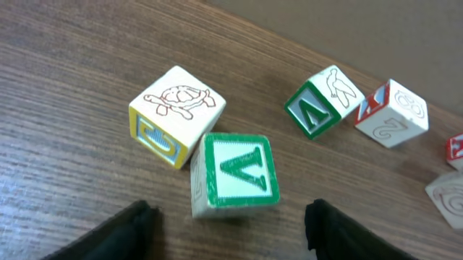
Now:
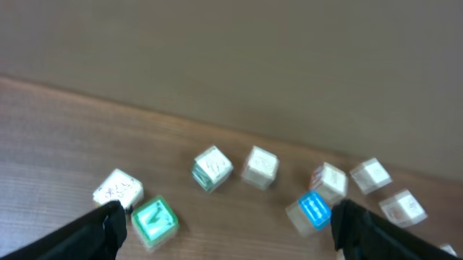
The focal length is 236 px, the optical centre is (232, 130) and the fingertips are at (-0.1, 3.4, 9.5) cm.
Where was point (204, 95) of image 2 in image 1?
out of view
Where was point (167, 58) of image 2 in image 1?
out of view
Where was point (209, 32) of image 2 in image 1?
out of view
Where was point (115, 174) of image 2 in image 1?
[175, 75]
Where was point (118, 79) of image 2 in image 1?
out of view
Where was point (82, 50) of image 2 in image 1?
out of view
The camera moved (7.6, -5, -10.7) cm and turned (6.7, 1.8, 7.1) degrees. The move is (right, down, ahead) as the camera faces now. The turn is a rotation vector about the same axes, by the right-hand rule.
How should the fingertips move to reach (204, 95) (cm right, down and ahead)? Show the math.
In image 1: out of view, so can't triangulate
Estimated depth ~ 28.3 cm
Right of the camera = (x - centre x) * depth / focal length = (204 - 232) * 28.3 / 236 = -3.4 cm
Down from the camera = (y - centre y) * depth / focal length = (95 - 130) * 28.3 / 236 = -4.2 cm
From the fingertips = (right, down, depth) - fingertips = (-3.4, -4.2, 28.3) - (-0.1, 3.4, 9.5) = (-3.3, -7.6, 18.8) cm
Would closing now pinch that exact spot? no
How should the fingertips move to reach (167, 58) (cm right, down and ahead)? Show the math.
In image 1: out of view, so can't triangulate
Estimated depth ~ 24.5 cm
Right of the camera = (x - centre x) * depth / focal length = (167 - 232) * 24.5 / 236 = -6.7 cm
Down from the camera = (y - centre y) * depth / focal length = (58 - 130) * 24.5 / 236 = -7.5 cm
From the fingertips = (right, down, depth) - fingertips = (-6.7, -7.5, 24.5) - (-0.1, 3.4, 9.5) = (-6.6, -10.9, 15.0) cm
Would closing now pinch that exact spot? no
